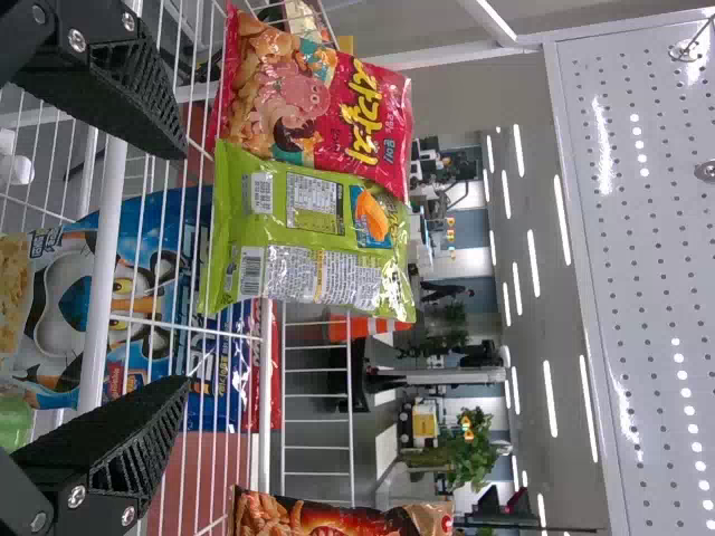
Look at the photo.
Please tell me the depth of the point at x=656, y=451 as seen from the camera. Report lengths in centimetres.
I'd say 40.1 centimetres.
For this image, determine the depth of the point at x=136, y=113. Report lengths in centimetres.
I'd say 12.9 centimetres.
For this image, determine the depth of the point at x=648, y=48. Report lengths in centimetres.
Close to 48.3 centimetres.
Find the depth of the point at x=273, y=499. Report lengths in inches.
I'd say 16.2 inches.
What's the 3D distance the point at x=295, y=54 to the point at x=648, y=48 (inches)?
About 15.3 inches, straight-line.
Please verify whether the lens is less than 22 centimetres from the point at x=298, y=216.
No
